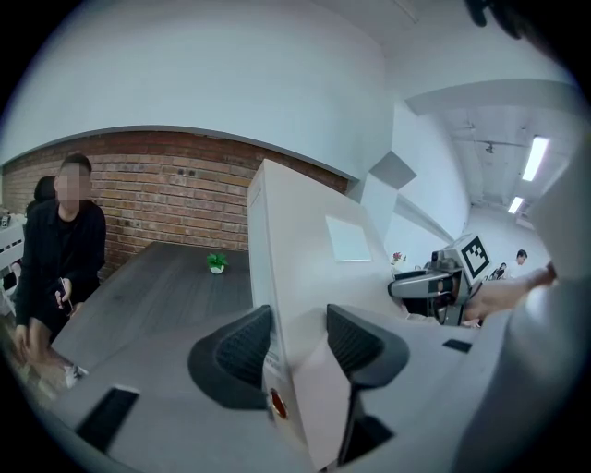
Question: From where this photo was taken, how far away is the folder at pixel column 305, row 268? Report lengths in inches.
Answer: 4.3 in.

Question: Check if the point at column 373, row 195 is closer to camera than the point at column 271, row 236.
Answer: No.

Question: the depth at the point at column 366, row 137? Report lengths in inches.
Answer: 33.0 in.

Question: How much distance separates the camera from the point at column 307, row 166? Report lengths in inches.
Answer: 35.7 in.

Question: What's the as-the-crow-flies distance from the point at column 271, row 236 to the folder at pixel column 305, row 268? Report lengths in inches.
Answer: 1.4 in.

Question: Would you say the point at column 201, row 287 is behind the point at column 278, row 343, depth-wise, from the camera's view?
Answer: Yes.

